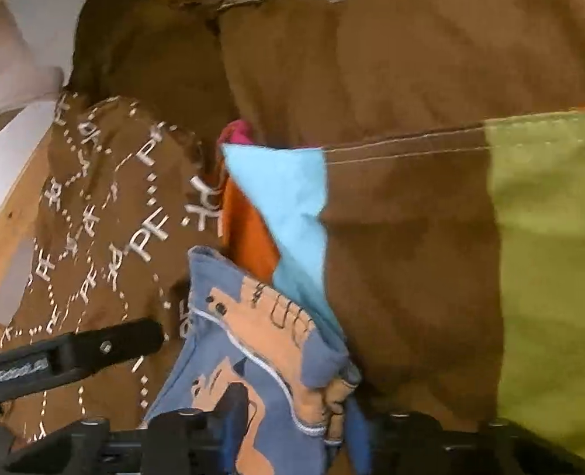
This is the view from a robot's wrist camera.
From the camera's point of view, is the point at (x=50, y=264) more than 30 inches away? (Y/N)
N
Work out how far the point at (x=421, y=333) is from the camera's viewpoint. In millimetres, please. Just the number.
125
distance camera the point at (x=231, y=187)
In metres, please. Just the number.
0.224
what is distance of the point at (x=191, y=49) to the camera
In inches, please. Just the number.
13.8
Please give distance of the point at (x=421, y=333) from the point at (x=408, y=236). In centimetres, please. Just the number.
2.9
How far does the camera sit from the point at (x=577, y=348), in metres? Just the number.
0.084
